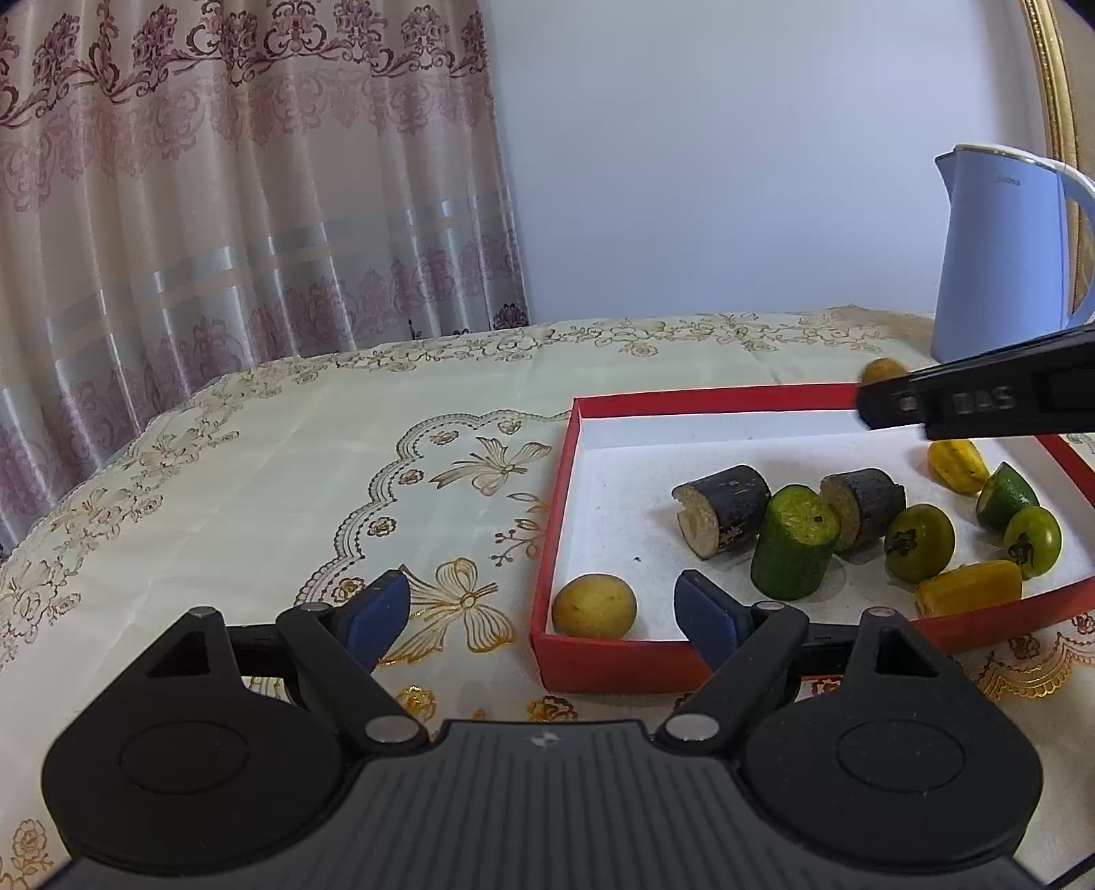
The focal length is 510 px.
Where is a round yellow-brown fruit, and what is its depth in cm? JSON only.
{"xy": [595, 606], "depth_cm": 17.9}
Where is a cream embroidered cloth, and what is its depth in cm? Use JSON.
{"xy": [302, 477], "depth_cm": 34.6}
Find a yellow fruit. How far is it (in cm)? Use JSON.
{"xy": [956, 461], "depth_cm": 22.6}
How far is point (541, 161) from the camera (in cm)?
112.5
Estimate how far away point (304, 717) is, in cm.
6.0
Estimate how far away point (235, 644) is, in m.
0.083
